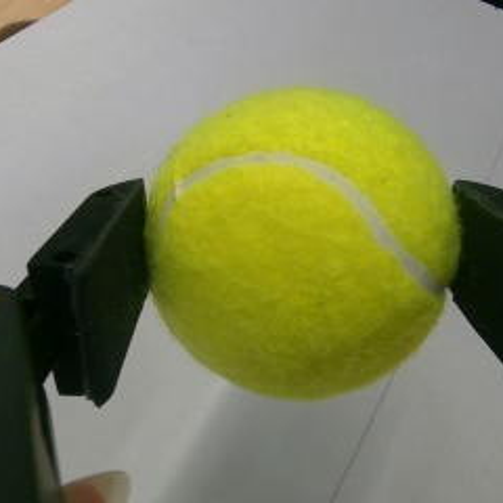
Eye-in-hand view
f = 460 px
* **the tennis ball span across (centimetres):** 6.8
* **distance from camera to the tennis ball (centimetres):** 8.6
